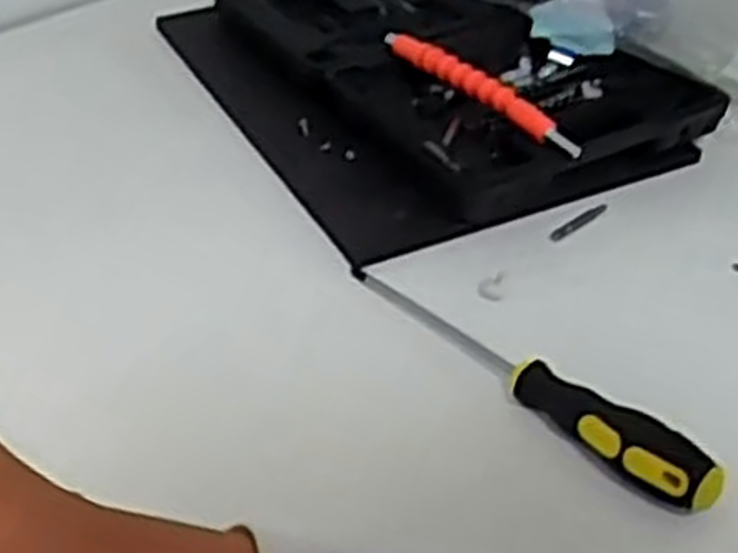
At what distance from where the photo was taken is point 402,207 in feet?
2.13

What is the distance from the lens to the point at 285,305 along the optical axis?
0.62m

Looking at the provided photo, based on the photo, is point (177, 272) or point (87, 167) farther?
point (87, 167)

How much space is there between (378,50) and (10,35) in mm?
295

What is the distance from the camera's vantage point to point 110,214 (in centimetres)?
67.0

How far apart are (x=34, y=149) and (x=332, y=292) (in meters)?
0.24

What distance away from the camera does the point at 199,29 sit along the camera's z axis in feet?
2.70

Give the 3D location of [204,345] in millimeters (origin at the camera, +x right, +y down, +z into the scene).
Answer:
(-91, 38, 624)

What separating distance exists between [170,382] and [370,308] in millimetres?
119

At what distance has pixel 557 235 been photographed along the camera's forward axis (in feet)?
2.15

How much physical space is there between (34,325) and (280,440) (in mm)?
153

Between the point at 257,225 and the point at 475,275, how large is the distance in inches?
5.17

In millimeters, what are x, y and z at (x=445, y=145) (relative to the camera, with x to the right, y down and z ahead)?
(46, -79, 671)

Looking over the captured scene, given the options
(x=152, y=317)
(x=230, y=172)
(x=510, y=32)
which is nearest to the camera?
(x=152, y=317)

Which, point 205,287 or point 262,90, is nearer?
point 205,287

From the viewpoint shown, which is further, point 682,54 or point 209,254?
point 682,54

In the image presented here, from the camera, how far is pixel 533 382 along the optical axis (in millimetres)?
542

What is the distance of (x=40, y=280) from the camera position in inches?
25.23

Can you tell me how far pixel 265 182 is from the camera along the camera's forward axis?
2.269ft

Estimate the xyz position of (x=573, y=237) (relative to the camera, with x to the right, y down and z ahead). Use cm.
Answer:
(12.0, -2.3, 65.8)

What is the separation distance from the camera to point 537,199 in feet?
2.16

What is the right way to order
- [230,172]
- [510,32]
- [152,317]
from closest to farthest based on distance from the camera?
1. [152,317]
2. [230,172]
3. [510,32]
